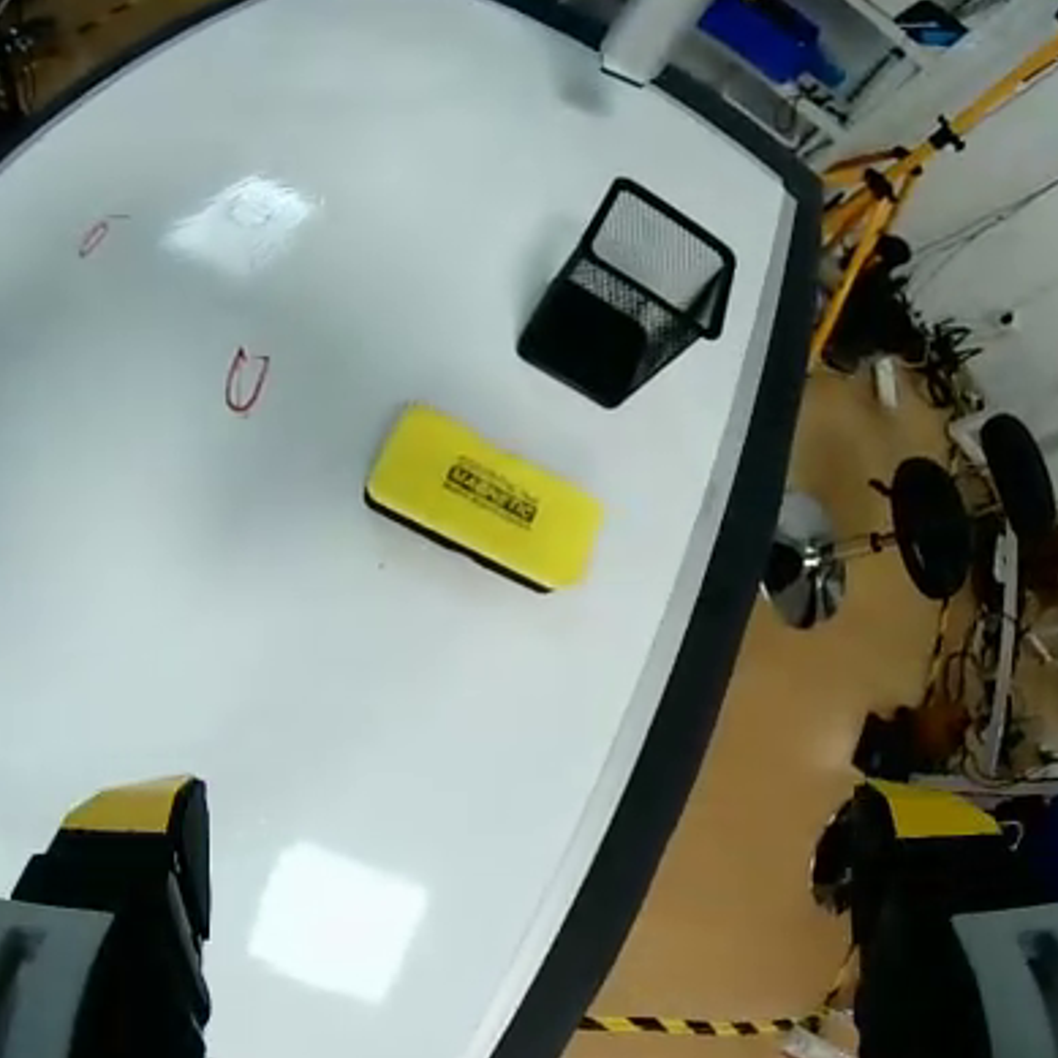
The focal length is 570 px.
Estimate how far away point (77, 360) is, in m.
0.225
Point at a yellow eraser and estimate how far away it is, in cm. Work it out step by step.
Location: (452, 488)
Edges: (382, 449), (591, 553)
Size in the image = √((591 - 382)² + (553 - 449)²) = 233 px
Actual size ≈ 11.2 cm
Distance from the camera = focal length · actual size / size in the image = 570 · 11.2 / 233 = 27.4 cm
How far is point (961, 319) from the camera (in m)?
2.016
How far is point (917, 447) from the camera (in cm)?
187.3
